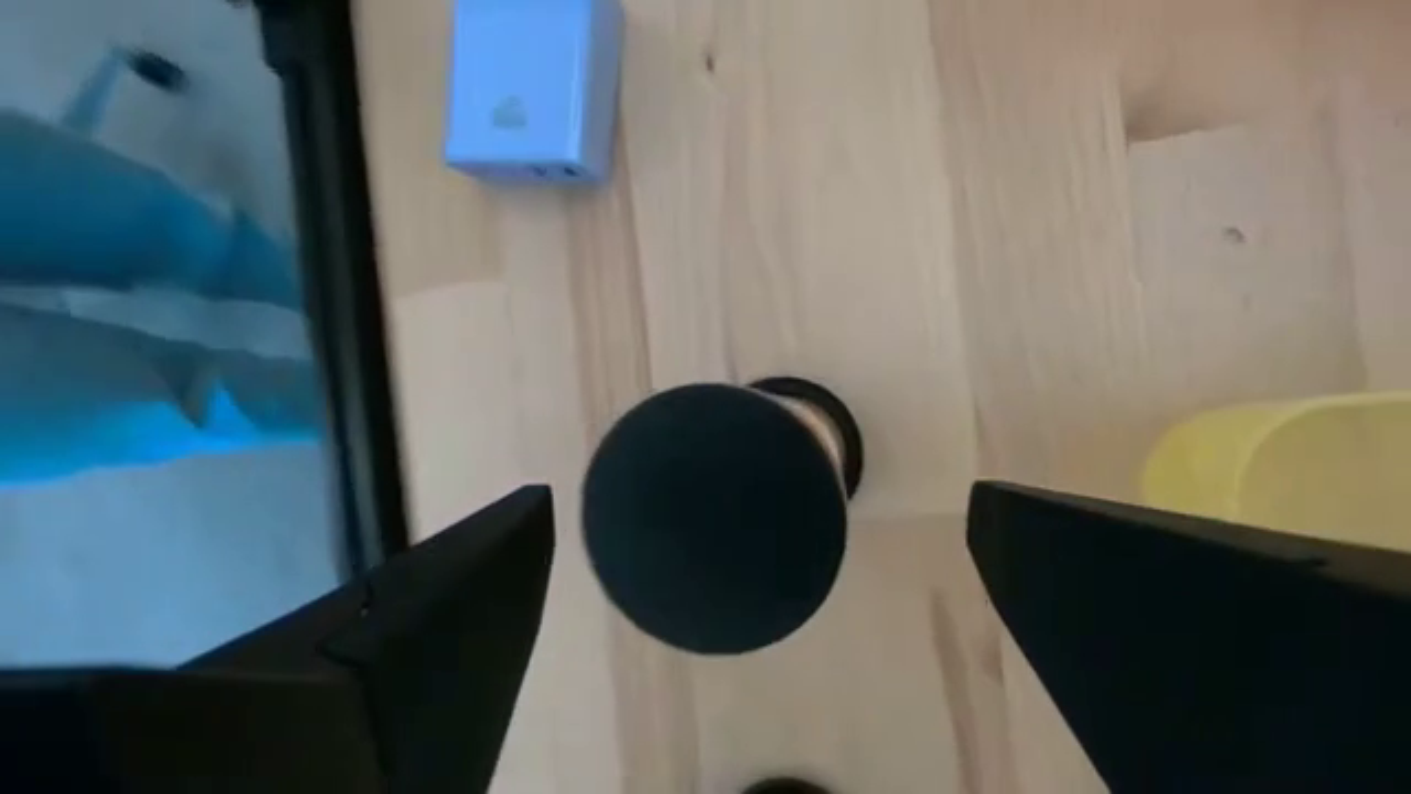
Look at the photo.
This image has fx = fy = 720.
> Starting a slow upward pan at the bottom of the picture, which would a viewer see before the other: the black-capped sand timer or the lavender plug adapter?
the black-capped sand timer
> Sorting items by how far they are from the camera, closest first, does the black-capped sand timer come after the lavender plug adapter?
no
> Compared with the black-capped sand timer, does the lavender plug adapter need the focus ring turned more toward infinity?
yes
